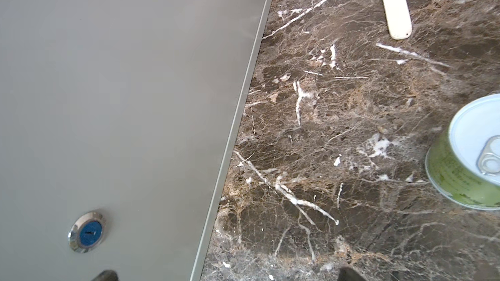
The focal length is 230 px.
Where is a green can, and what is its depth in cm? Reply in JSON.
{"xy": [487, 158], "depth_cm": 17.2}
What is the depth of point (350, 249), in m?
0.24
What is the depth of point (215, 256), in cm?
29.3
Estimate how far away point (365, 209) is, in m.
0.24
